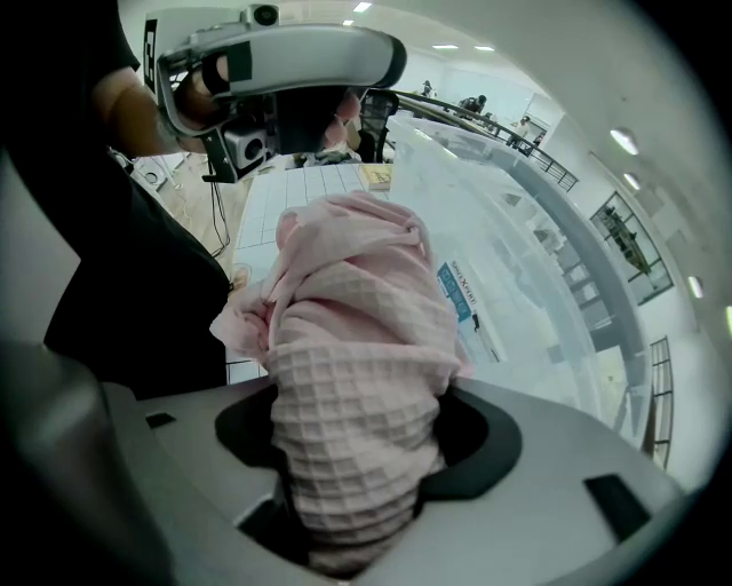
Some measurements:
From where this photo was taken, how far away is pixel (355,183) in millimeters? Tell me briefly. The camera's distance to pixel (355,183) comes out to 584 mm.
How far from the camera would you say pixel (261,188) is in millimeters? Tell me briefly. The camera depth at pixel (261,188) is 544 mm.
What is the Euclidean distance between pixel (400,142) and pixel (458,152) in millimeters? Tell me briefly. From pixel (400,142) to pixel (458,152) it is 162 mm.
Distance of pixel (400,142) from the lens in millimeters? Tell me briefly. From the lens, pixel (400,142) is about 229 mm away.
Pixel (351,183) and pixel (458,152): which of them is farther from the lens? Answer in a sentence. Of the pair pixel (351,183) and pixel (458,152), the one farther out is pixel (351,183).
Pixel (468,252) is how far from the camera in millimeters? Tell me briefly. In camera coordinates, pixel (468,252) has a depth of 191 mm.
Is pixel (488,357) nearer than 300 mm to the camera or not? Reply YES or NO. YES
